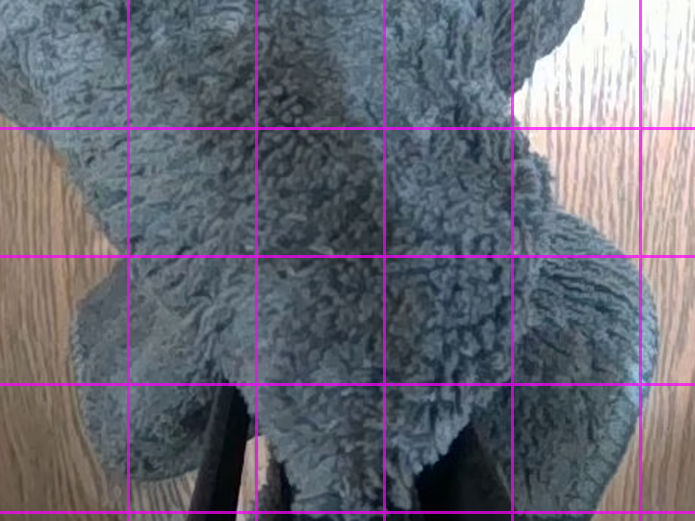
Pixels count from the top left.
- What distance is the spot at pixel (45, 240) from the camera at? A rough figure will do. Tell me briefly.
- Around 45 centimetres.
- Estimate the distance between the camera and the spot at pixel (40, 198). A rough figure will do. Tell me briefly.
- It's about 44 centimetres away.
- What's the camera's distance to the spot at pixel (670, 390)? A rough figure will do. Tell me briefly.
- I'd say 49 centimetres.
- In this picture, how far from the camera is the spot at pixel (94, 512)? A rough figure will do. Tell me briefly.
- 49 centimetres or so.
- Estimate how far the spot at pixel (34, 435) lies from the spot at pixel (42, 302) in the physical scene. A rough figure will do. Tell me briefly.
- Looks like 7 centimetres.
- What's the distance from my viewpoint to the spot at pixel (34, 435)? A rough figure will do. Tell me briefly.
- That's 48 centimetres.
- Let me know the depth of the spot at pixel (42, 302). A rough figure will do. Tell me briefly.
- Depth: 46 centimetres.
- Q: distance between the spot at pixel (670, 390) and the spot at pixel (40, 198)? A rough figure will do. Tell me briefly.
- Somewhere around 32 centimetres.
